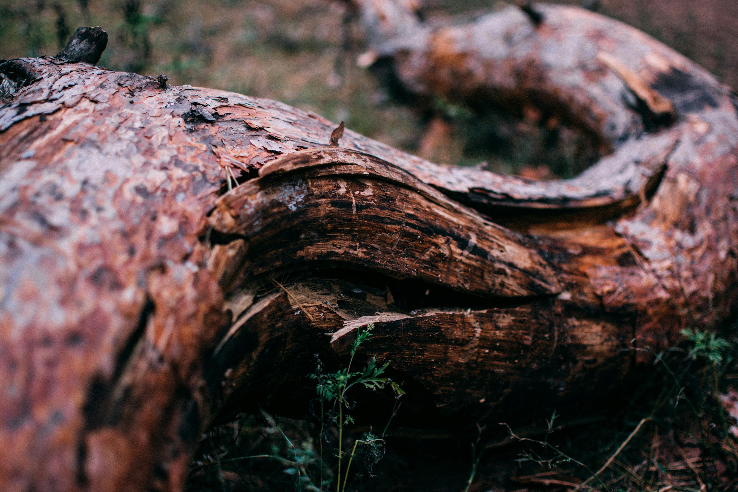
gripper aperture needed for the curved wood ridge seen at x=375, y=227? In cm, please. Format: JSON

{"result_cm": 9.6}

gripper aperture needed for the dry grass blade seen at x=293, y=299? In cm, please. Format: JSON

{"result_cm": 0.2}

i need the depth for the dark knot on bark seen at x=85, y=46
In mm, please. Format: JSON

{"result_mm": 460}

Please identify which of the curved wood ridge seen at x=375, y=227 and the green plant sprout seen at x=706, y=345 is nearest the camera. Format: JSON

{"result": "curved wood ridge"}

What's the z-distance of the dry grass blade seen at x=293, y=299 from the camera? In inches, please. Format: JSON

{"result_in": 15.5}

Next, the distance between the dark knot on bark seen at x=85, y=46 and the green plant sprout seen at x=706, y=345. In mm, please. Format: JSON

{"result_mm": 717}

